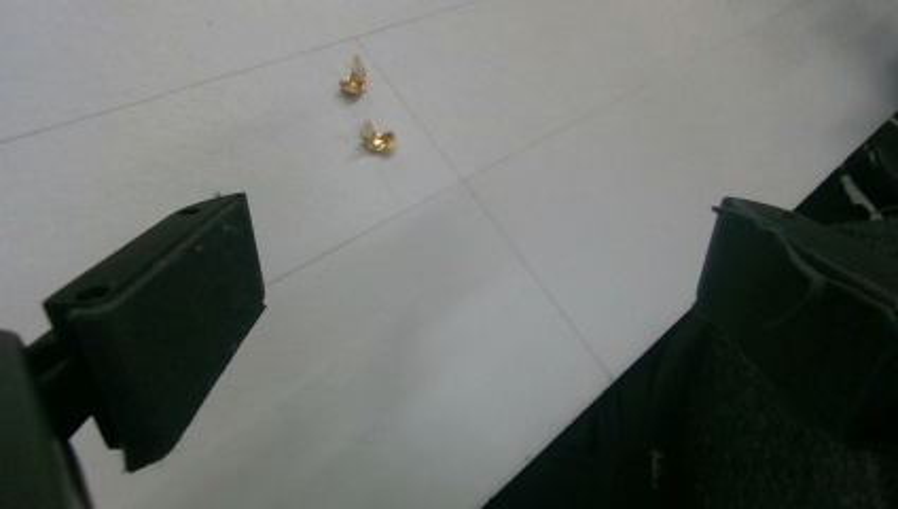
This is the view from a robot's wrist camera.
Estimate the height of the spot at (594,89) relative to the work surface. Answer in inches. 0.0 inches
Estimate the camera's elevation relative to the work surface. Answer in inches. 6.6 inches
